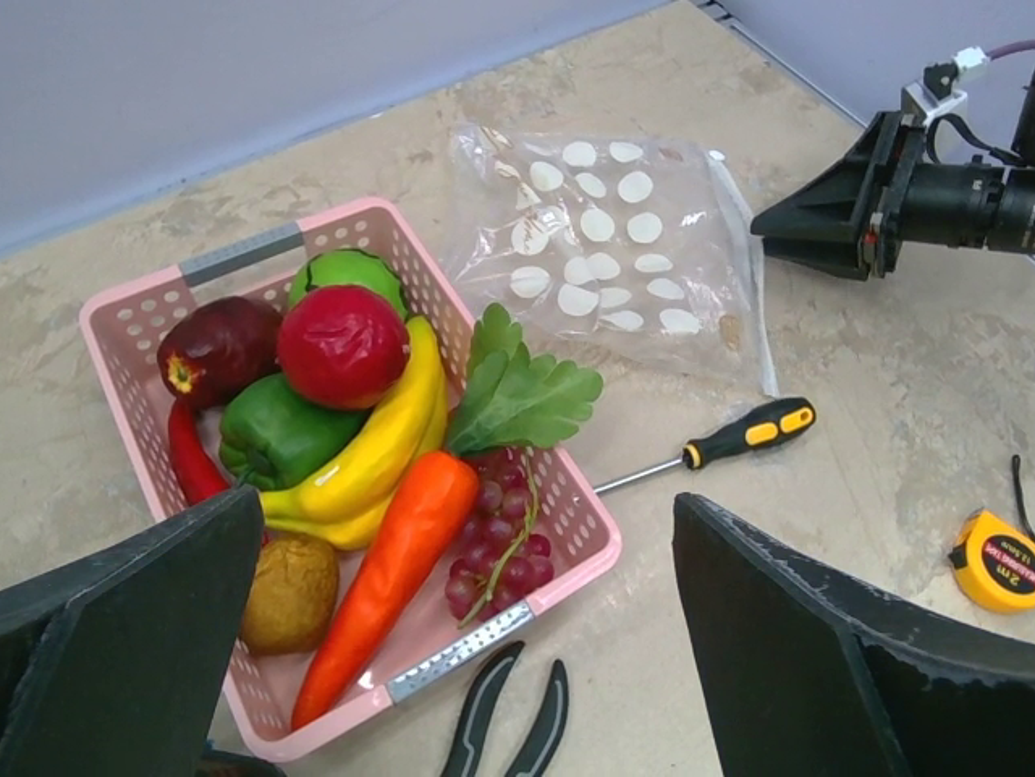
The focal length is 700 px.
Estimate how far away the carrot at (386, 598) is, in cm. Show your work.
Physical size ~ 3.3 cm
Endpoints: (352, 581), (405, 609)
Size in pixels = sqrt((405 - 352)**2 + (609 - 581)**2) = 60 px
Depth = focal length * physical size / size in pixels = 700 * 3.3 / 60 = 38.5 cm
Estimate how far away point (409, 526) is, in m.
0.39
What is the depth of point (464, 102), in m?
0.67
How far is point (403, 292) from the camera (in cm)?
47.4
